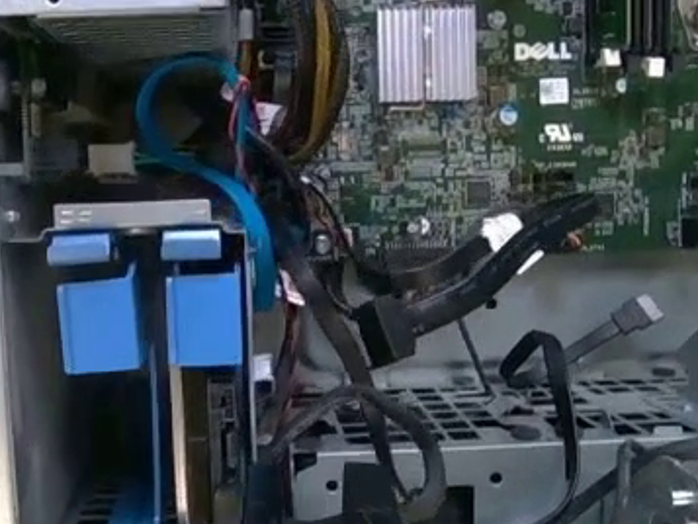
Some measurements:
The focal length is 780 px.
depth from camera for point x=685, y=6
(in m) Round it. Number only.
Answer: 0.37
What depth does the camera see point x=133, y=243 at, in m? Round it. Number only.
Answer: 0.22
What distance is point x=282, y=366 from the camera at, in m? Round it. Number only.
Answer: 0.29
How far is point x=282, y=366 to point x=264, y=12, in m? Round it. Number only.
Answer: 0.16
Of point x=558, y=126 and point x=190, y=192, which is a longer way from the camera?
Answer: point x=558, y=126
